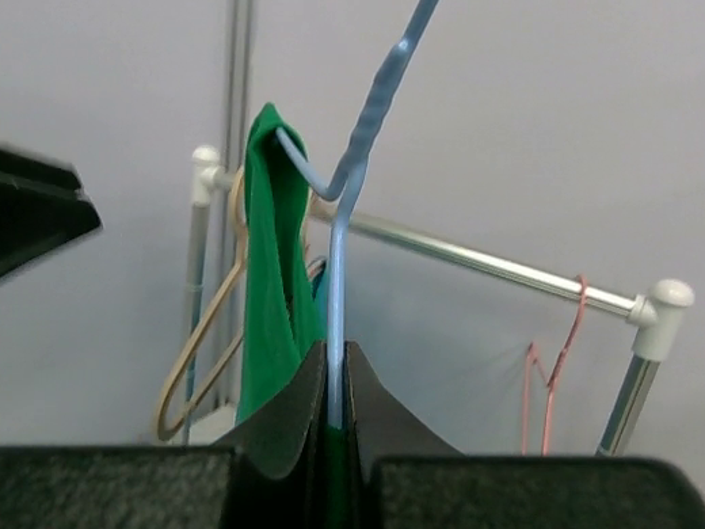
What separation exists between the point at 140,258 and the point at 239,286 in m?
0.198

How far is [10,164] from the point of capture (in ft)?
0.775

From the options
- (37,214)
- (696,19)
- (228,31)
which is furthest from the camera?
(228,31)

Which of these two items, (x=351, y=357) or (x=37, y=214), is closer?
(x=351, y=357)

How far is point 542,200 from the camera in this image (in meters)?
0.631

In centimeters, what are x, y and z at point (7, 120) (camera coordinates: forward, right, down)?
(59.0, -38.8, -16.2)

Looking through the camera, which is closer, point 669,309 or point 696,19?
point 669,309

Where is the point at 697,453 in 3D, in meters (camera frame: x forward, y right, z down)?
(0.600, 0.396, 0.217)

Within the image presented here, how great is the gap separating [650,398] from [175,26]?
775mm

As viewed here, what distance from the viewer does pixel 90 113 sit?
26.42 inches

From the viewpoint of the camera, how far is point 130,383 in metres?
0.865

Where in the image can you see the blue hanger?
(338, 297)

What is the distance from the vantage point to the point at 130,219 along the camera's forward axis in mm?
770

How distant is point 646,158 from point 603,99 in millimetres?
76

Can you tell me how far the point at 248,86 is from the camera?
82.8 cm

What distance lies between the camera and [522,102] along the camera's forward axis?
2.027ft

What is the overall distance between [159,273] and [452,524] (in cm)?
87.5

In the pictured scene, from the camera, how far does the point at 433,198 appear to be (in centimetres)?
70.8
